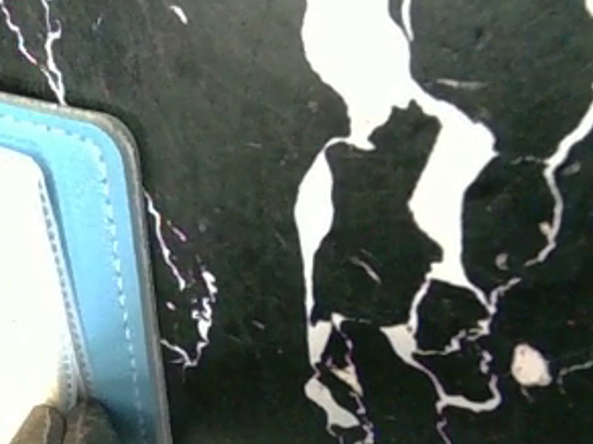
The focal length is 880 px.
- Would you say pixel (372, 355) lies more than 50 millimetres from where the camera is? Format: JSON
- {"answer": true}
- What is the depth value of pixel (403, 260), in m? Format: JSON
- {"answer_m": 0.095}
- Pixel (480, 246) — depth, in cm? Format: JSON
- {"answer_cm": 8.9}
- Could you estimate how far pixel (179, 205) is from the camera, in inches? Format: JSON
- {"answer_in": 4.4}
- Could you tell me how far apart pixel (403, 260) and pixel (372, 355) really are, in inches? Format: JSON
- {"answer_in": 0.6}
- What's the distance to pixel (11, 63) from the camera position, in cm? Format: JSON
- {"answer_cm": 11.8}
